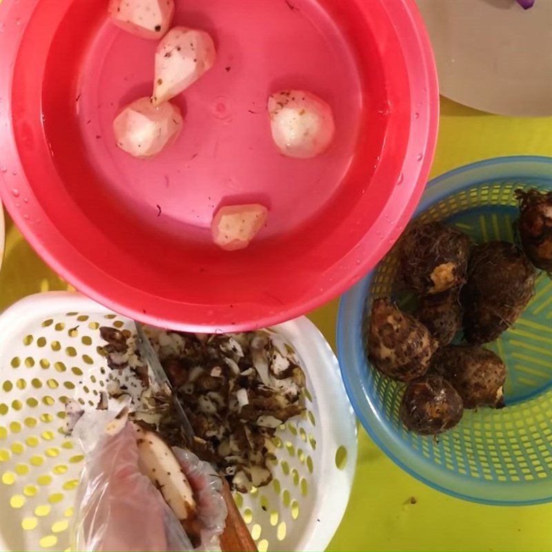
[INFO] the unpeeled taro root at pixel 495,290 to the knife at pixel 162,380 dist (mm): 241
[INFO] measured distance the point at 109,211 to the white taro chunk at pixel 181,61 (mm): 117
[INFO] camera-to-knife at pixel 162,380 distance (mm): 649
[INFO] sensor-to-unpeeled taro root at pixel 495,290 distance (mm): 622
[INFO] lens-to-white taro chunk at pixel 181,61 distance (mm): 591
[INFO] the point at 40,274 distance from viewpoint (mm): 677
